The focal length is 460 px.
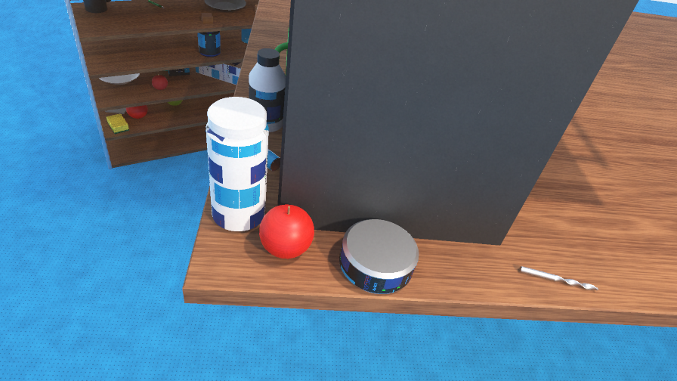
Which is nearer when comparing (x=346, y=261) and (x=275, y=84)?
(x=346, y=261)

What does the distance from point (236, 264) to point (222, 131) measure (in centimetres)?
14.9

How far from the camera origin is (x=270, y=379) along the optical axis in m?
1.346

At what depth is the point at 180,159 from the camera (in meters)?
2.015

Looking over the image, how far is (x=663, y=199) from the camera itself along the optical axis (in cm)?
69.1

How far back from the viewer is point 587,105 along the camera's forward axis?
2.913 ft

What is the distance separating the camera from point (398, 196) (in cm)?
51.4

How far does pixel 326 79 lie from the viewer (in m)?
0.415

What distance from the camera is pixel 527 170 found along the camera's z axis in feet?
1.606

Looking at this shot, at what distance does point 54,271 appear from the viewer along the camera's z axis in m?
1.516

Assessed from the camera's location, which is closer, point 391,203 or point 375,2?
point 375,2

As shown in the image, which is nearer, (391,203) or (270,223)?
(270,223)

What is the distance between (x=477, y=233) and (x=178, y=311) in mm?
1189

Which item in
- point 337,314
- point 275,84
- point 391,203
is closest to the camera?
point 391,203

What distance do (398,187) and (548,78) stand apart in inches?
7.20

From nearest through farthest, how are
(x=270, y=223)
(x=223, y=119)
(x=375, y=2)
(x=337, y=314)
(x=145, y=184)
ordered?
(x=375, y=2) → (x=223, y=119) → (x=270, y=223) → (x=337, y=314) → (x=145, y=184)

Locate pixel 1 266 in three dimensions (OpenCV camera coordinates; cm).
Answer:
(-111.0, 25.0, 150.2)

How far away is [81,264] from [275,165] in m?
1.255

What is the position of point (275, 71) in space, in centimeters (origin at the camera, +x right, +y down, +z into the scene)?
(-8.7, -16.4, 62.9)

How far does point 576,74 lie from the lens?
414 millimetres

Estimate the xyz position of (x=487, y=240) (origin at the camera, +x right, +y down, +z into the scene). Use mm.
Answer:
(185, 62, 565)

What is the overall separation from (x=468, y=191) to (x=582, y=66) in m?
0.168

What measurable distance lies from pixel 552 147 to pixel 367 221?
210mm
